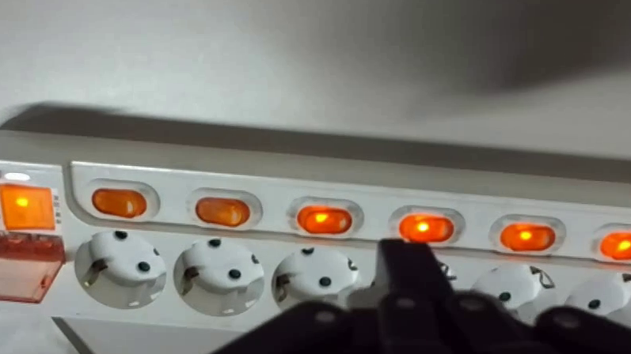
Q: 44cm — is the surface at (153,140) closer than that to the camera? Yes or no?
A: yes
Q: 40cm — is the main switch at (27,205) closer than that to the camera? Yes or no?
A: yes
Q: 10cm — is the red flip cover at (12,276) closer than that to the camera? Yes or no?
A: no
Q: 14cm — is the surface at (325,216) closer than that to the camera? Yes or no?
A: no
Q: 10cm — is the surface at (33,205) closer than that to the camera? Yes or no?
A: no
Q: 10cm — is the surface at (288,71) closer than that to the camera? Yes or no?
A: no
